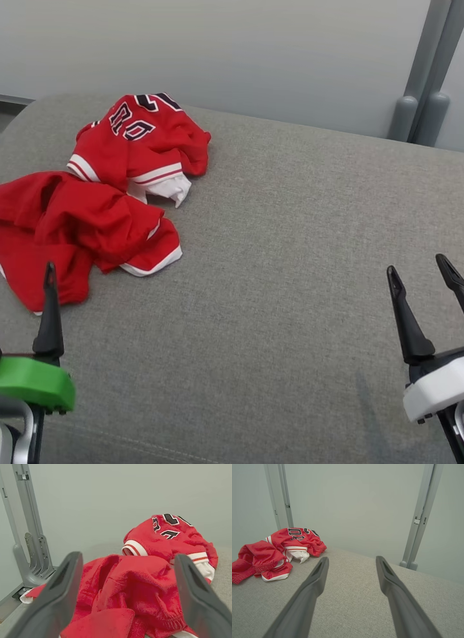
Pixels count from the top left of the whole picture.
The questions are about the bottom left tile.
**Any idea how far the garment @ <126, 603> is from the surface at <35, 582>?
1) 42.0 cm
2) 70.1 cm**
2) 70.1 cm

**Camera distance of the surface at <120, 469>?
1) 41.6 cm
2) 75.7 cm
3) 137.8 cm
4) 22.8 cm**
2) 75.7 cm

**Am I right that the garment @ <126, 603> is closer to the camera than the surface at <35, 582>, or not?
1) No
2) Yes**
2) Yes

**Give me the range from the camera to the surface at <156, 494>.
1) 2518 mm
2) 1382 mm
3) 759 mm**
3) 759 mm

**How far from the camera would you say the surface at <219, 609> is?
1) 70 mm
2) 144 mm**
1) 70 mm

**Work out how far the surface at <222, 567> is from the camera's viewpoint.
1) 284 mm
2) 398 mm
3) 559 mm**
2) 398 mm

